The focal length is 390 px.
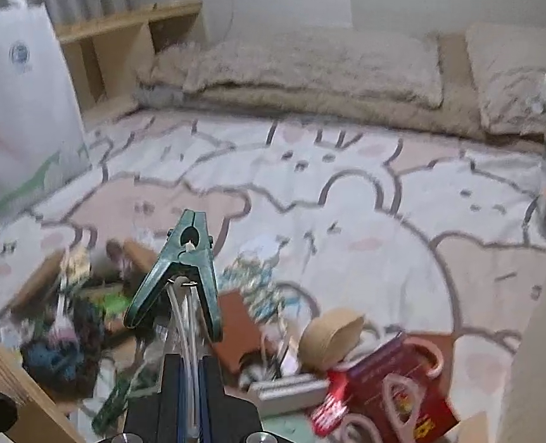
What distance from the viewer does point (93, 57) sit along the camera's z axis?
1202 millimetres

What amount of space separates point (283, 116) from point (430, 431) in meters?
0.81

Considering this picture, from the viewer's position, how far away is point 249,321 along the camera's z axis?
0.35 metres

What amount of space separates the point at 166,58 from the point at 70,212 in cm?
71.5

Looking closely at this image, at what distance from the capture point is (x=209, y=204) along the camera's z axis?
2.045 feet

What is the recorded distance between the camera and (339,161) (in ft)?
2.32

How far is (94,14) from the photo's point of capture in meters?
1.20

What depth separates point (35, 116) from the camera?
58.4 centimetres

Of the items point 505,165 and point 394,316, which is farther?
point 505,165

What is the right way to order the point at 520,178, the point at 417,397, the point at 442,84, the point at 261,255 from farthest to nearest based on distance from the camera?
the point at 442,84 → the point at 520,178 → the point at 261,255 → the point at 417,397

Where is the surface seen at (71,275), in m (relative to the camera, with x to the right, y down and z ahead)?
(-0.243, 0.063, 0.426)

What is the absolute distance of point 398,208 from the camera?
564 mm

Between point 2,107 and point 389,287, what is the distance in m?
0.64

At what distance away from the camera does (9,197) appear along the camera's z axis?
560 mm

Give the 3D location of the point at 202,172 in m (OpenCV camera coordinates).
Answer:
(-0.129, -0.092, 0.719)

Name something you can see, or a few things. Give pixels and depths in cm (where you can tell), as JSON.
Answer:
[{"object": "round wooden box", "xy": [38, 425], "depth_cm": 13.2}, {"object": "white shopping bag", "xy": [4, 110], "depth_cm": 52.2}, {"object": "red packet", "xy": [369, 402], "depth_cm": 26.8}, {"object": "white box", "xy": [530, 401]}, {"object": "green clothes peg", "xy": [156, 285], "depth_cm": 13.5}, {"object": "wooden shelf", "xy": [125, 21], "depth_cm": 99.7}]

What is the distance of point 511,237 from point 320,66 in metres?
0.64
